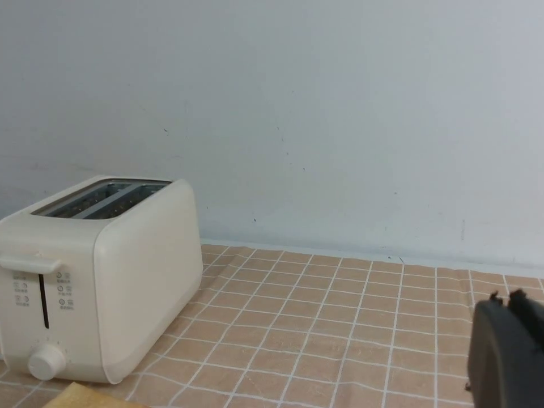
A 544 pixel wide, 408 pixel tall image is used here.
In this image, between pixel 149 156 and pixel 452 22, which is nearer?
pixel 452 22

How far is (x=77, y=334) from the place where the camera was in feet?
1.60

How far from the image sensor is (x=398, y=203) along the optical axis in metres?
0.79

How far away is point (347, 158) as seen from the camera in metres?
0.80

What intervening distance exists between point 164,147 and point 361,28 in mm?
380

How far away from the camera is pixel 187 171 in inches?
34.93

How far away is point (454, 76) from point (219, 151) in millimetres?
384

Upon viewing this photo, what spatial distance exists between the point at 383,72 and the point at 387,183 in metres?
0.17

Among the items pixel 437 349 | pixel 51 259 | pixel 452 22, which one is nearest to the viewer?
pixel 51 259

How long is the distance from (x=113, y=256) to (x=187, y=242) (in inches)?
6.62

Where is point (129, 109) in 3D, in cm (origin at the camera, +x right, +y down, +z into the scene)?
(-23.8, -15.8, 88.4)

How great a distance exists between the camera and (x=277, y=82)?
793mm

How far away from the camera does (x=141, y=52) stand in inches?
33.29

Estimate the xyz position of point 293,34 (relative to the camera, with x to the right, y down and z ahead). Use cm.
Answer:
(3.3, -25.0, 76.4)

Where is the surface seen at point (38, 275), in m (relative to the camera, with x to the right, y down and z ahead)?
(-0.210, 0.064, 0.480)

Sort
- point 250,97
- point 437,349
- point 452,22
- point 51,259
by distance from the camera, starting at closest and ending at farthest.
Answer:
point 51,259
point 437,349
point 452,22
point 250,97

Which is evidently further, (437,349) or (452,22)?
(452,22)

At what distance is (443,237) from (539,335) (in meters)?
0.73

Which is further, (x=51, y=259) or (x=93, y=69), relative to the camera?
(x=93, y=69)

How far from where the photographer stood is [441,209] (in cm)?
77.7

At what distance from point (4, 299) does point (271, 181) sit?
446 mm

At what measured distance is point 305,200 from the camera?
83.8cm

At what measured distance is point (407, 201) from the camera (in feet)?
2.59
